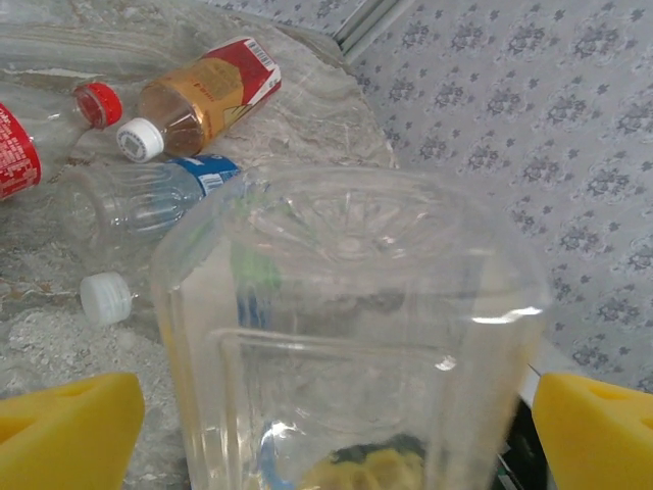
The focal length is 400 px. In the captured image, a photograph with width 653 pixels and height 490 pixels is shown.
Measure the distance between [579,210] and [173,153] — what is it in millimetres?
532

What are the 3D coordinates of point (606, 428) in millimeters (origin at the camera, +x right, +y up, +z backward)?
(48, -32, -70)

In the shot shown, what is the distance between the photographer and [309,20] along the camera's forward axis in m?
0.627

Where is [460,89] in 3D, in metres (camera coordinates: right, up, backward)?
(0.203, 0.245, -0.626)

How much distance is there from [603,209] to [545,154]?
10.8 centimetres

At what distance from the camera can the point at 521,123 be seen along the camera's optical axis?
1.905 ft

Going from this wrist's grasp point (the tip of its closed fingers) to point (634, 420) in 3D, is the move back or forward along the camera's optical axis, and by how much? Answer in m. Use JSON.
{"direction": "back", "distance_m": 0.026}

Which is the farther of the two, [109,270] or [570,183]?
[570,183]

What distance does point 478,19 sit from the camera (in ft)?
1.927

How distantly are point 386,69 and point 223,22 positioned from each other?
1.033ft

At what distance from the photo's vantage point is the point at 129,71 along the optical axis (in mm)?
362

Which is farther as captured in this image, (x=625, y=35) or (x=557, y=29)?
(x=557, y=29)

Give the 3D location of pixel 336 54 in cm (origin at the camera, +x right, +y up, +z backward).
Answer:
(0.8, 31.0, -64.8)

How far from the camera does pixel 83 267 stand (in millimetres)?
273

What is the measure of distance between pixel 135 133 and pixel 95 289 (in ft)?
0.398

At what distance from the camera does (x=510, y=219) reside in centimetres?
62.1

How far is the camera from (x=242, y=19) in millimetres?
511

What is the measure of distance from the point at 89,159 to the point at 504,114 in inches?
21.48

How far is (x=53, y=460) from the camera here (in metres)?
0.066

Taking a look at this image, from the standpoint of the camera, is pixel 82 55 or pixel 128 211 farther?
pixel 82 55

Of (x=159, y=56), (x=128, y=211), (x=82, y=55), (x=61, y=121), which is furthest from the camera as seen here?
(x=159, y=56)

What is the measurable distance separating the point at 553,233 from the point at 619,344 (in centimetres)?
18.1

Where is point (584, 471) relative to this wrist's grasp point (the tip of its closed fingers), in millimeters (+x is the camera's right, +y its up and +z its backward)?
(47, -8, 17)

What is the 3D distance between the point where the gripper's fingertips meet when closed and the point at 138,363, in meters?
0.230

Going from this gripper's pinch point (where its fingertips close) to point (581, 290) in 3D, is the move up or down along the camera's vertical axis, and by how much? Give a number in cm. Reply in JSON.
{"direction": "down", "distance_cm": 3.0}

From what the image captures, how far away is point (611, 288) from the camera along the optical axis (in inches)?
21.86

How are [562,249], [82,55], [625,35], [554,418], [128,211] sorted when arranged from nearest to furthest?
[554,418] → [128,211] → [82,55] → [625,35] → [562,249]
